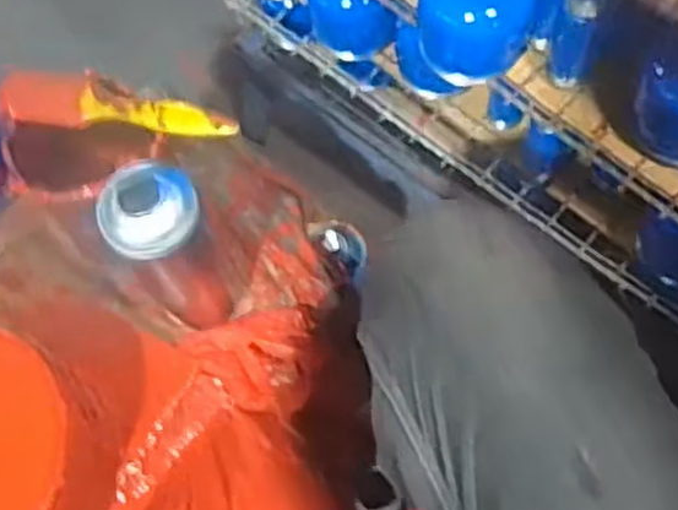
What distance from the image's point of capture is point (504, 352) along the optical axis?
1.423ft

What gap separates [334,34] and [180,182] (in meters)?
0.28

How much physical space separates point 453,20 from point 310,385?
0.29m

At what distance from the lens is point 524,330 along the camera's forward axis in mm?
433

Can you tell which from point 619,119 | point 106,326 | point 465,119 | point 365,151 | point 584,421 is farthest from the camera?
point 365,151

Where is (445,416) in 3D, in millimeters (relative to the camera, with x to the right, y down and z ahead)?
(58, 88, 458)

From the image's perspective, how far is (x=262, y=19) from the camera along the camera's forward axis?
815 millimetres

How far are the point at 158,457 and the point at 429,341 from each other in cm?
28.4

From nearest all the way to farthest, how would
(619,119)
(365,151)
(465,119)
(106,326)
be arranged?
(619,119) → (106,326) → (465,119) → (365,151)

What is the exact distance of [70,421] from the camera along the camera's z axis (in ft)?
1.84

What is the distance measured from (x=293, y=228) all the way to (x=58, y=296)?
7.76 inches

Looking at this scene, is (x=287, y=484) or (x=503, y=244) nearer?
(x=503, y=244)

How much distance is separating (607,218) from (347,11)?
0.29 metres

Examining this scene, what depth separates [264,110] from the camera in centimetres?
99.1

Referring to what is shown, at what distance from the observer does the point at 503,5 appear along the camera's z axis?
1.993 ft

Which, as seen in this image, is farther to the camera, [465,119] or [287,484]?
[465,119]

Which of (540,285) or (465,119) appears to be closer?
(540,285)

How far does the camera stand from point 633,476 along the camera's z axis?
0.42 meters

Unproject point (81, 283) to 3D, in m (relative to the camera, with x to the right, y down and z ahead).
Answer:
(-0.208, 0.024, 0.699)

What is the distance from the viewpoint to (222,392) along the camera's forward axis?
2.164ft

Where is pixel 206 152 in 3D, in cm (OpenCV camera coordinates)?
(-11.5, -8.9, 75.1)

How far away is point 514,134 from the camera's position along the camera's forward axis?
767 mm

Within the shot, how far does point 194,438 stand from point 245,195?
0.21 metres
